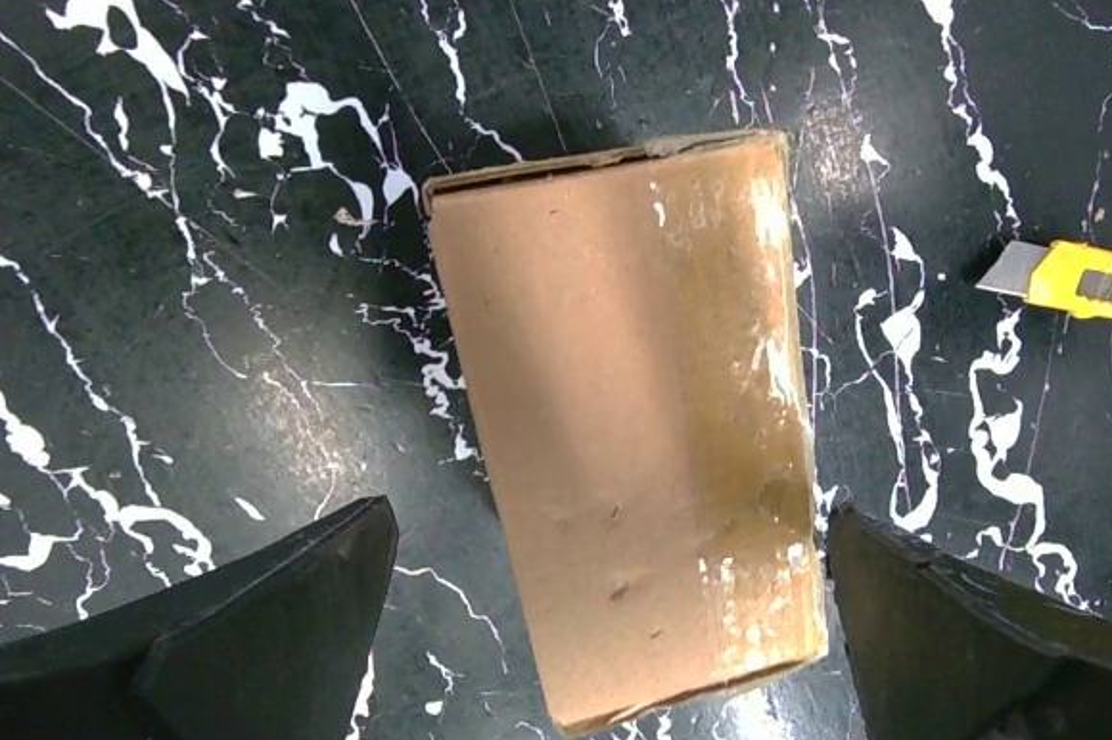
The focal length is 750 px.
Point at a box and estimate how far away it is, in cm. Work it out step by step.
Position in the image: (620, 294)
Edges: (485, 459), (805, 405)
Span in the image = sqrt((805 - 485)^2 + (459 - 405)^2) = 325 px
Actual span ≈ 6.1 cm
Depth = focal length * actual span / span in the image = 750 * 6.1 / 325 = 14.1 cm
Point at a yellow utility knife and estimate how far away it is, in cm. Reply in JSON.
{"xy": [1084, 280], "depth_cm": 25.8}
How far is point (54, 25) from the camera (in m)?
0.183
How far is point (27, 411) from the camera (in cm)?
20.8
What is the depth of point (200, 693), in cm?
8.0
